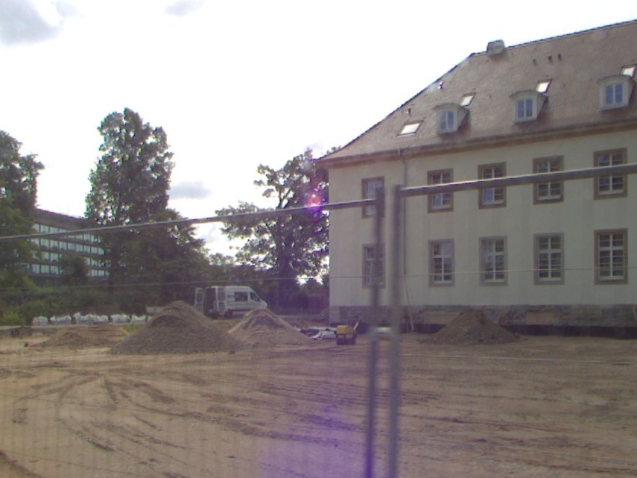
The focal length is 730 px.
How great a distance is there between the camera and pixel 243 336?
112ft

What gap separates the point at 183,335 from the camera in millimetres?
28255

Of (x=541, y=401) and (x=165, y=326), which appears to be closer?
(x=541, y=401)

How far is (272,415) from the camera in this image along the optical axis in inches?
478

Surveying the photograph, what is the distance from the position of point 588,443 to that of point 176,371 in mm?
13075

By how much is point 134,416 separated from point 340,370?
28.0 ft

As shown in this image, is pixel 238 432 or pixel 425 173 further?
pixel 425 173

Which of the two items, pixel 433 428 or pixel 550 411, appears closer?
pixel 433 428

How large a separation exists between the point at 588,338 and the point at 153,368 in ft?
64.4

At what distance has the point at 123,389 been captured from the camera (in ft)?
52.4

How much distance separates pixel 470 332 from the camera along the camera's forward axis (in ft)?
99.4

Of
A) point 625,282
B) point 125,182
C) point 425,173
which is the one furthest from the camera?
point 125,182

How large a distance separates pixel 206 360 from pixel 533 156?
21.9 metres

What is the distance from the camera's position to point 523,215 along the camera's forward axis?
37937 mm

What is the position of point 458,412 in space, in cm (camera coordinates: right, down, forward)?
(243, 287, 1247)

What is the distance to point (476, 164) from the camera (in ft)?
130

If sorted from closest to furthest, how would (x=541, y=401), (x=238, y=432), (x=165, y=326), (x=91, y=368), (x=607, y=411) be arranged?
(x=238, y=432) < (x=607, y=411) < (x=541, y=401) < (x=91, y=368) < (x=165, y=326)

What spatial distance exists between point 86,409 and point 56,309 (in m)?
54.5

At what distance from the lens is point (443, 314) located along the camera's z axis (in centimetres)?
4019

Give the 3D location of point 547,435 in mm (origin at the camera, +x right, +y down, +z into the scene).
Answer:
(3099, 2565, 9756)

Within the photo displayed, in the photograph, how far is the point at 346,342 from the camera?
30651mm

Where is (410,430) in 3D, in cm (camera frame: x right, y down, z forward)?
(135, 272, 1061)

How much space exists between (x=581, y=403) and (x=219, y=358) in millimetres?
14132
